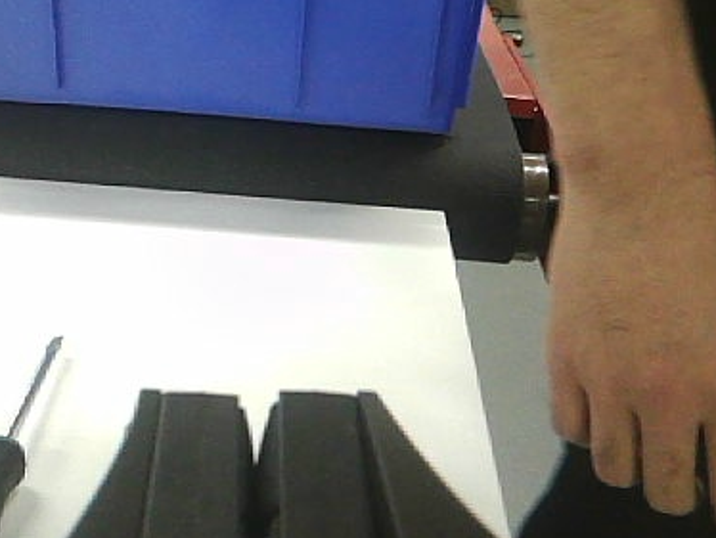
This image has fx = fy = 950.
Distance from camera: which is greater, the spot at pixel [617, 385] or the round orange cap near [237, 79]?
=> Round orange cap not visible
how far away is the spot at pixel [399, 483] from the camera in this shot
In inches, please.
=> Around 3.8 inches
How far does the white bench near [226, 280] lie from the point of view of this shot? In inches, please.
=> Around 23.4 inches
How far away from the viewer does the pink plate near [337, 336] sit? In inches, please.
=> Pink plate not found
